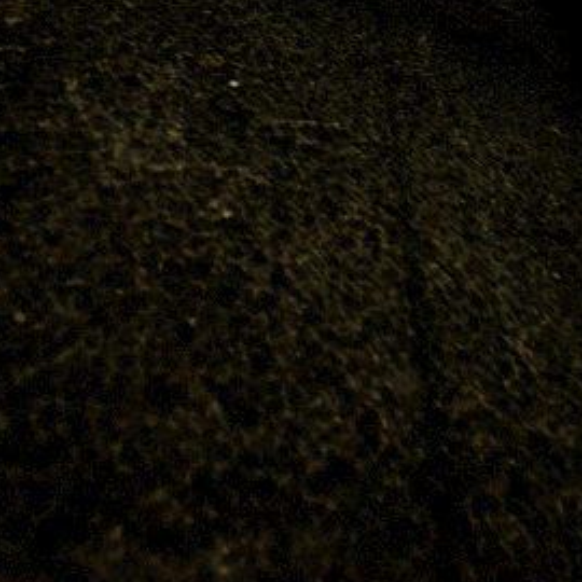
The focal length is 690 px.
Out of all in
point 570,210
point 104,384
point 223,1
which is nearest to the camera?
point 104,384

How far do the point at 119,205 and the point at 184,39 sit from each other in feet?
4.23

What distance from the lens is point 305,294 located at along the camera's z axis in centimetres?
278

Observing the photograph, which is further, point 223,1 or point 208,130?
point 223,1

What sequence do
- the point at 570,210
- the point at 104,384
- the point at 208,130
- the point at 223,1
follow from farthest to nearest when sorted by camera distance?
the point at 570,210 → the point at 223,1 → the point at 208,130 → the point at 104,384

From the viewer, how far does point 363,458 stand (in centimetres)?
248

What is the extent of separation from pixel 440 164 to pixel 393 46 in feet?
3.65

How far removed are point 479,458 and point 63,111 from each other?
82.0 inches

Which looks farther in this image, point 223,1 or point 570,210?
point 570,210

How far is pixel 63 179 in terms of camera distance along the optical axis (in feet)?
8.34

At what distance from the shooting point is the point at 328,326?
8.99 feet

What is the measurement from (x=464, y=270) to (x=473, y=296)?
0.14 metres

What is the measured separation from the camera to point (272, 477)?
89.9 inches

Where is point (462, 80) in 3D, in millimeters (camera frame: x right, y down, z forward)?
(1138, -1398, 4519)

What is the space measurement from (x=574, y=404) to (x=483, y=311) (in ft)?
1.61

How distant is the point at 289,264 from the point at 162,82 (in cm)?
110

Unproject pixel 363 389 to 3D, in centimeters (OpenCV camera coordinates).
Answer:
(25, 33, 264)

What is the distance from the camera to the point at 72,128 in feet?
8.89

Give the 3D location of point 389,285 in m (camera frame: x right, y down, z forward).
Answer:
(0.41, -0.04, 3.03)

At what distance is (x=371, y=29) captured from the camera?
4.42 metres

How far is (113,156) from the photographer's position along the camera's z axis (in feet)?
8.94

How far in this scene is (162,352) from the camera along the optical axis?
2.34 metres
